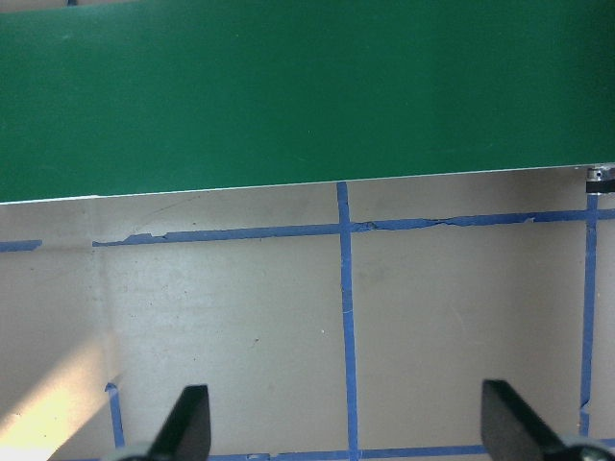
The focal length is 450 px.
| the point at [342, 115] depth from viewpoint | 35.1cm |
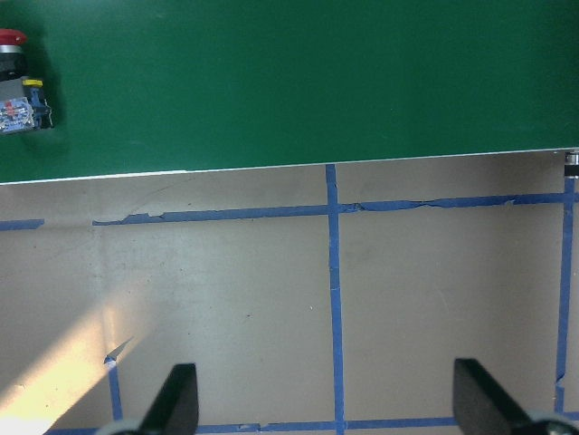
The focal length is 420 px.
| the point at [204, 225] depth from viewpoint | 43.6cm |
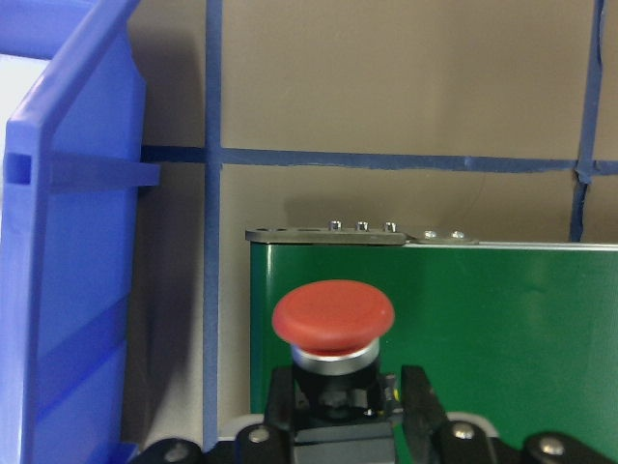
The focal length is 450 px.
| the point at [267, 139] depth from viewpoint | 28.9cm |
